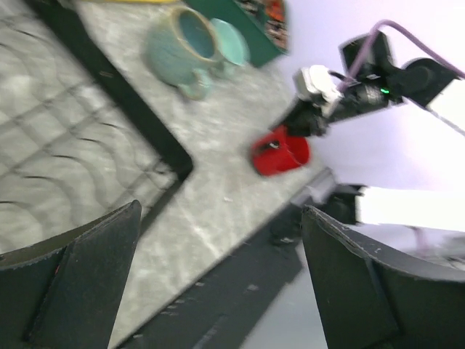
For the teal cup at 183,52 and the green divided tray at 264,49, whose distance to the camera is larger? green divided tray
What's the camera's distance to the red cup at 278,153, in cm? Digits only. 51.1
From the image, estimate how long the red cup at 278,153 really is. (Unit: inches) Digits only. 4.5
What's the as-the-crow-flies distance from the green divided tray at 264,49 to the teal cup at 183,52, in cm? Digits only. 30.3
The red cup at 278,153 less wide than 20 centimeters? yep
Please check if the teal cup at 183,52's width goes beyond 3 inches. yep
